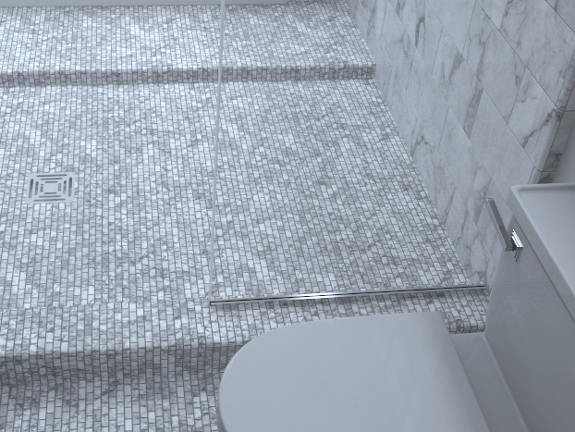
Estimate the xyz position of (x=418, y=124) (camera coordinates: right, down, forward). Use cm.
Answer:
(68, -48, 428)

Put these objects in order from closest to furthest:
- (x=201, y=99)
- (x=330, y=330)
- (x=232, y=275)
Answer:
(x=330, y=330), (x=232, y=275), (x=201, y=99)

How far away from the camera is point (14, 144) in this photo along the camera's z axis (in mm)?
3548

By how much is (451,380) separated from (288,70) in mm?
2992

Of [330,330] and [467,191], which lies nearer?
[330,330]

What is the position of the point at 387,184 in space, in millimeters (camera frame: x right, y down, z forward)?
(508, -161, 4196)

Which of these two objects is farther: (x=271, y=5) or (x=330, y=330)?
(x=271, y=5)

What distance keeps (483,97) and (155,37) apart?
5.48ft

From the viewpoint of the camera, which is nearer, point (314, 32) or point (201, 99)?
point (201, 99)

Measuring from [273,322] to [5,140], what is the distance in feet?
6.77

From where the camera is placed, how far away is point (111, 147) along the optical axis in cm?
364

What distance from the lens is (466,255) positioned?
14.1 ft

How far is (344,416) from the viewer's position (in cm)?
139

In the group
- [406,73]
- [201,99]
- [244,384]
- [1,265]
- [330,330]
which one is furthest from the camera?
[406,73]

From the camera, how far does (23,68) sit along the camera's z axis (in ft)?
12.4

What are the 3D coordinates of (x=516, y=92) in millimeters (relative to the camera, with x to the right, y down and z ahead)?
(1107, -598, 4015)

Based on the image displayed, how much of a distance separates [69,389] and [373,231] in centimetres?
236

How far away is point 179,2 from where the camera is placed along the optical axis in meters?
4.34

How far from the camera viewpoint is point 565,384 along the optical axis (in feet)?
4.41

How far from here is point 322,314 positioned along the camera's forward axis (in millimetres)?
2031

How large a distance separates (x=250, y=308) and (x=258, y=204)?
5.81 feet

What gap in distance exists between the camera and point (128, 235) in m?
3.44

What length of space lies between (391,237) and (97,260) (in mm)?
1505
